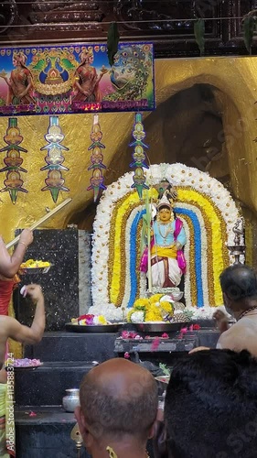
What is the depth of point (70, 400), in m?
6.80
